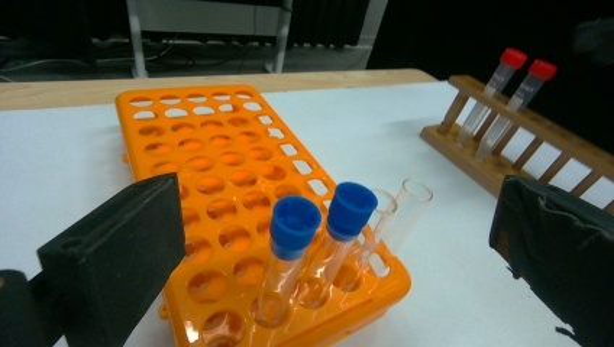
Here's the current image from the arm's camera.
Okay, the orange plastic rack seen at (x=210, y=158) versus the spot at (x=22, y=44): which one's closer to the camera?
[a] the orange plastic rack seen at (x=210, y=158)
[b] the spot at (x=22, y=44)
[a]
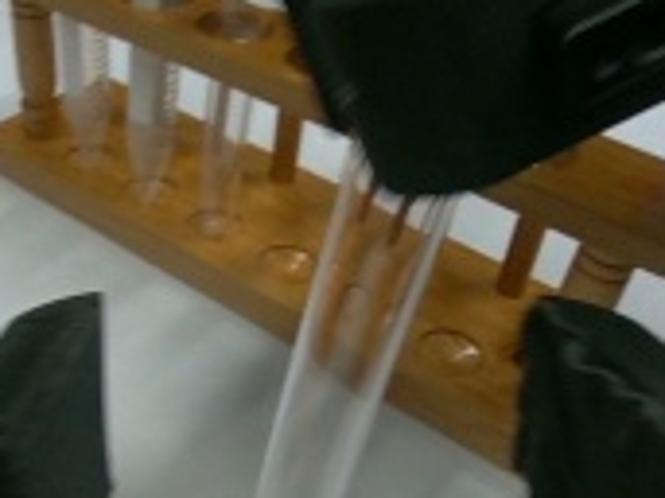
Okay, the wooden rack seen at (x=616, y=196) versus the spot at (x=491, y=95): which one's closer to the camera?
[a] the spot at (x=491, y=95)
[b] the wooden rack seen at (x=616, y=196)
[a]
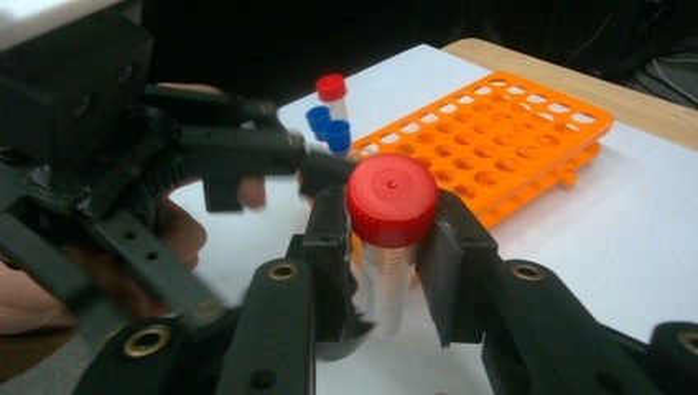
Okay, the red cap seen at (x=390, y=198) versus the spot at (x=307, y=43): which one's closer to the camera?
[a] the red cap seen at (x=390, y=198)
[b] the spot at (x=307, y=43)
[a]
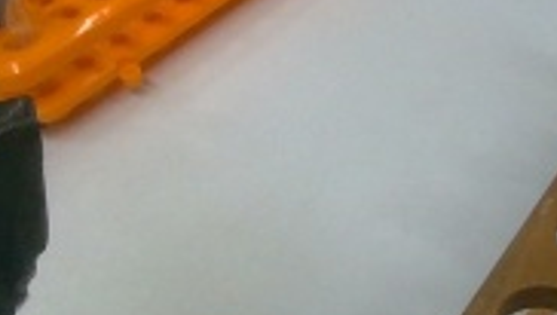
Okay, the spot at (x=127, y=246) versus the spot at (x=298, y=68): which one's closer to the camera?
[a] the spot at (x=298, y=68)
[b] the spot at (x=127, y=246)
[b]
